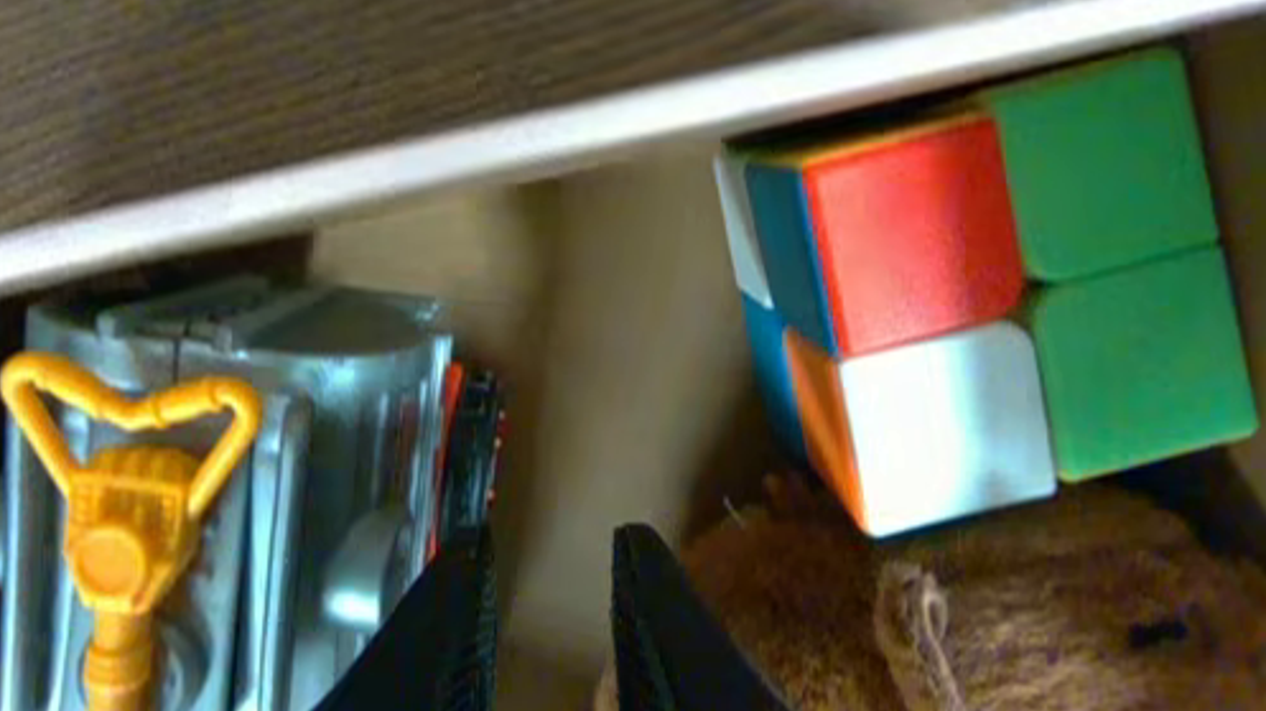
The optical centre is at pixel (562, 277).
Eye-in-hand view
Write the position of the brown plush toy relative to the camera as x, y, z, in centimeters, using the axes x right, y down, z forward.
(5.9, 4.1, 9.8)

